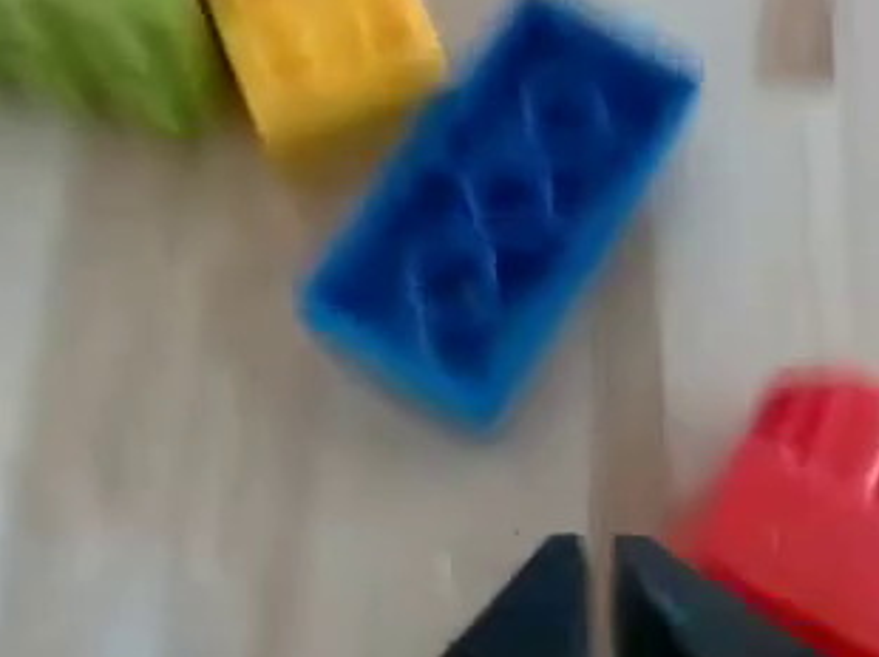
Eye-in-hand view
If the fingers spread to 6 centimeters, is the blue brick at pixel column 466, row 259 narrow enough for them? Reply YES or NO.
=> YES
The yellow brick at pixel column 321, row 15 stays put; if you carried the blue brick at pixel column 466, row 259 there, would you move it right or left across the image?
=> left
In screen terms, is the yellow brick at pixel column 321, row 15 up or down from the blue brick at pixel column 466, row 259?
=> up
